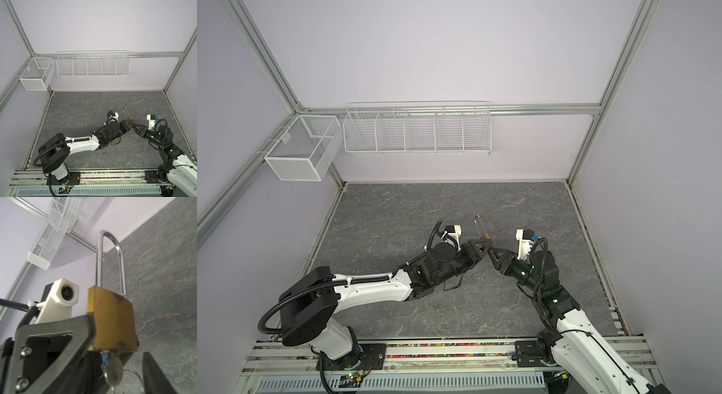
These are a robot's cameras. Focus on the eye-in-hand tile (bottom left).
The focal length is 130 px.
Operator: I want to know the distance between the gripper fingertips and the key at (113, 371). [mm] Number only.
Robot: 7
